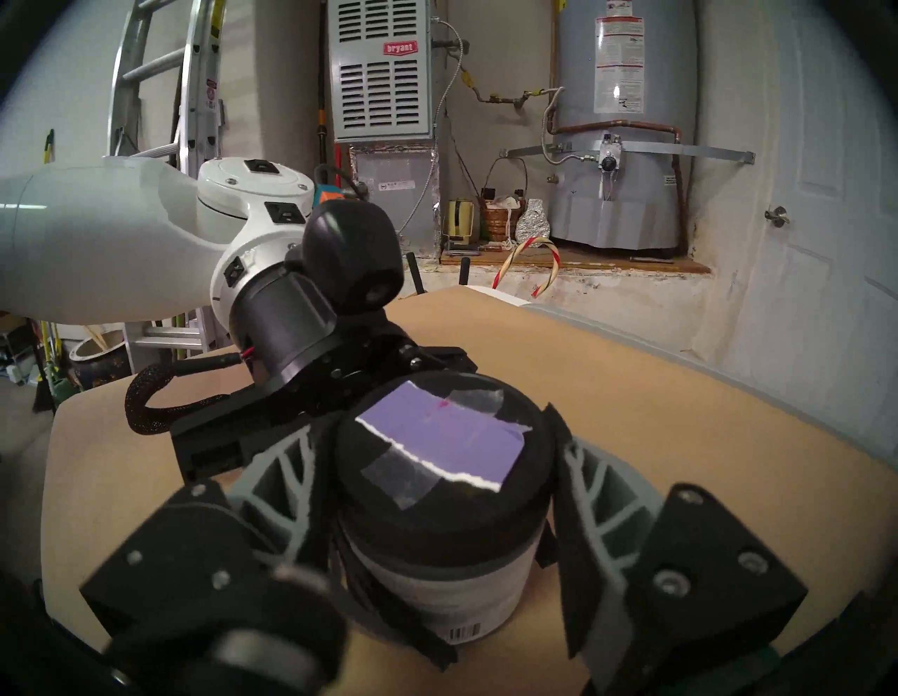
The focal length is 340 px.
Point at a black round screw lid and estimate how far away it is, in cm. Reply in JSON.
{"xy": [468, 524], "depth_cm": 7.4}
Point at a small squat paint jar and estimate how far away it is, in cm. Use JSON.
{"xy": [444, 573], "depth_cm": 7.9}
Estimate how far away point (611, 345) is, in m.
0.320
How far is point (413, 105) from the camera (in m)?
1.099
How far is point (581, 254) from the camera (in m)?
1.408
